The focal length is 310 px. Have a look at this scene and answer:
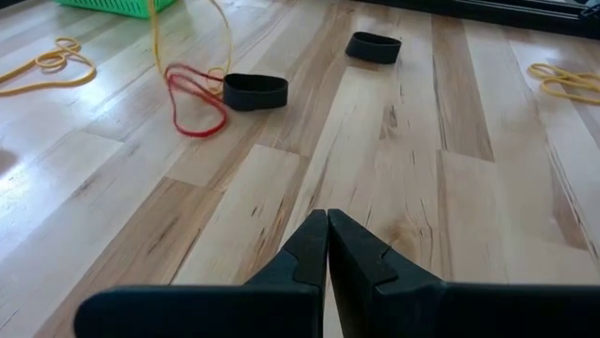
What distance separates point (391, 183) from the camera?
209 mm

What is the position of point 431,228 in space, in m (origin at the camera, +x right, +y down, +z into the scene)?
(0.079, 0.036, 0.185)

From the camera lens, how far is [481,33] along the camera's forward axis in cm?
40.2

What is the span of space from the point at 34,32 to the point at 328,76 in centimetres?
31.5

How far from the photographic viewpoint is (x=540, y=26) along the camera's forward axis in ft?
1.365

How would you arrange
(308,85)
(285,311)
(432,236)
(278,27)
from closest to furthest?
(285,311), (432,236), (308,85), (278,27)

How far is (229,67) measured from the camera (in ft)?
0.987

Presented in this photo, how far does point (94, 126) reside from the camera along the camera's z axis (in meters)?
0.229

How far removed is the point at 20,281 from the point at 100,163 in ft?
0.267

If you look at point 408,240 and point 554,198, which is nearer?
point 408,240

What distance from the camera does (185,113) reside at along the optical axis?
247 millimetres

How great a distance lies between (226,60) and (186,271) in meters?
0.225

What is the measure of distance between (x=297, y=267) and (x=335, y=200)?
0.133 metres

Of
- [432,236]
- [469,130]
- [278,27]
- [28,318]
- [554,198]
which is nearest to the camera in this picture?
[28,318]

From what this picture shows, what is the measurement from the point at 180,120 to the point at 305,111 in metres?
0.100

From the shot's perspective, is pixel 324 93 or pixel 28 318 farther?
pixel 324 93

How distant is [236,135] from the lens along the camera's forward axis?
231mm

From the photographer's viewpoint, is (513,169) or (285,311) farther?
(513,169)

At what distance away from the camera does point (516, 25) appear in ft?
1.383

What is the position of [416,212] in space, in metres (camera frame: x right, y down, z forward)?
(0.074, 0.027, 0.193)

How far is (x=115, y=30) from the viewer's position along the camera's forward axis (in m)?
0.340

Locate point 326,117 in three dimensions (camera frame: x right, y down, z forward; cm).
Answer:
(2.1, -4.2, 25.4)
